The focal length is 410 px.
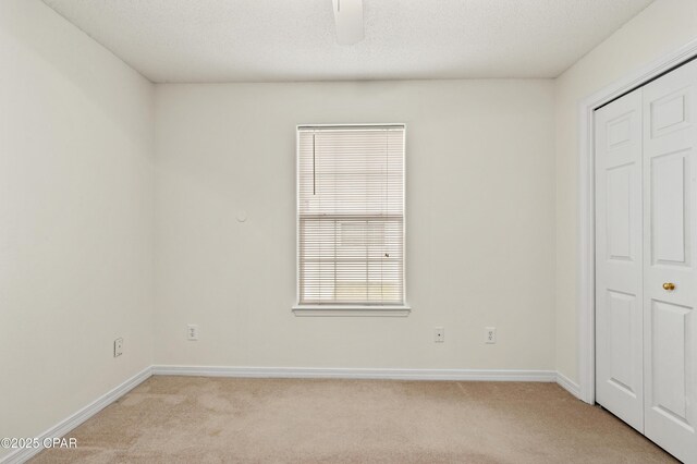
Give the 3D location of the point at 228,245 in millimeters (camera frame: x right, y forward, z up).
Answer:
(-1056, 3604, -119)

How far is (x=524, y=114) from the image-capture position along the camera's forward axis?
3.51m

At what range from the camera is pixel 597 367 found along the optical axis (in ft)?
9.80

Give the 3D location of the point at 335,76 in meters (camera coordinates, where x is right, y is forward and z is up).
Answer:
(-0.11, 3.49, 1.32)

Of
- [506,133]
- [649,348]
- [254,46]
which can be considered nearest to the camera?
[649,348]

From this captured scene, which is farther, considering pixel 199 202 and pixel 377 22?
pixel 199 202

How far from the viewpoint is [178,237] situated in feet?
11.9

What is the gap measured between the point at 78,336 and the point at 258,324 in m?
1.34

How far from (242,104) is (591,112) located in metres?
2.80

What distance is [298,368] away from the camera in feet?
11.7

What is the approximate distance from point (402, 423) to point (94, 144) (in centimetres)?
282

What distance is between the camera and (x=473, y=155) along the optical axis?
11.6 feet

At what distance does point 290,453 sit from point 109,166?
2351mm

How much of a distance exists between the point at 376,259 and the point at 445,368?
1.10 m

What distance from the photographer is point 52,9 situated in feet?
8.02

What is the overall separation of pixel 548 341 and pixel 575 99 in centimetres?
199

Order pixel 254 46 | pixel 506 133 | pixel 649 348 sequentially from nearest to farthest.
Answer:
pixel 649 348
pixel 254 46
pixel 506 133

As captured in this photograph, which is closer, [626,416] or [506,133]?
[626,416]

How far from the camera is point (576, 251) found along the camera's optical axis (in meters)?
3.17

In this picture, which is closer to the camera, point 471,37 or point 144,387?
point 471,37

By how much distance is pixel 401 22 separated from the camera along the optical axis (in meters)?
2.60

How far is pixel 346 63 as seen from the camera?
3.23m

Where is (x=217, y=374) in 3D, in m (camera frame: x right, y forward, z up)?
(-1.14, 3.58, -1.24)
